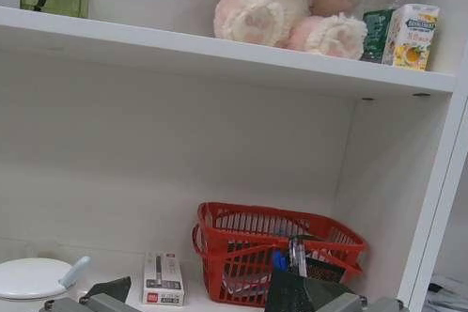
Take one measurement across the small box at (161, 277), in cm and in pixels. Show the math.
Real span ≈ 5.4 cm
Edge pixels: (144, 277), (181, 279)
Apparent span = √((181 - 144)² + (279 - 277)²) = 37 px
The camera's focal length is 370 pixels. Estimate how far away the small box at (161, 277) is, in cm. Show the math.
Depth = focal length · real span / apparent span = 370 · 5.4 / 37 = 54.0 cm
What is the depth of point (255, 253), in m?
0.488
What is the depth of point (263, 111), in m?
0.615
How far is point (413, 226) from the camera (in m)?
0.439
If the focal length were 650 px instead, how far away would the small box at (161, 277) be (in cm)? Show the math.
Depth = focal length · real span / apparent span = 650 · 5.4 / 37 = 94.9 cm
